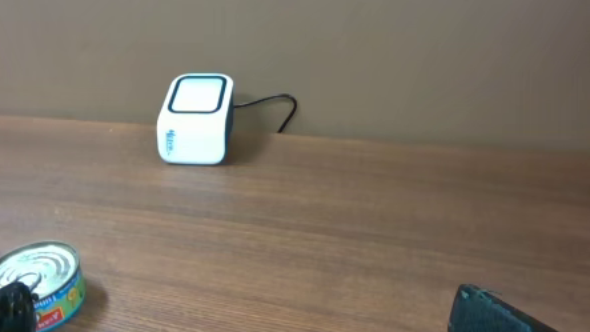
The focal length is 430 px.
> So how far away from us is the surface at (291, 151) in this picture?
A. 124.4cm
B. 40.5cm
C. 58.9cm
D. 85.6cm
C. 58.9cm
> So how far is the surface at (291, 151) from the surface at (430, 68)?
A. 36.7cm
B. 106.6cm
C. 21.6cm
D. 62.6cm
C. 21.6cm
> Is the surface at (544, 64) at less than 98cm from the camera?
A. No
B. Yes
B. Yes
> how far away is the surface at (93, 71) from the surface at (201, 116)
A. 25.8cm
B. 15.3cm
A. 25.8cm
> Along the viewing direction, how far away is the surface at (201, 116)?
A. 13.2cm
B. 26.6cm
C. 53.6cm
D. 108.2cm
C. 53.6cm
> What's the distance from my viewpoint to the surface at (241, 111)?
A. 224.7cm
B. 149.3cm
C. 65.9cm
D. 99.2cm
C. 65.9cm
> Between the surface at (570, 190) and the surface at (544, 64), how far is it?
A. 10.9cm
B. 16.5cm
B. 16.5cm
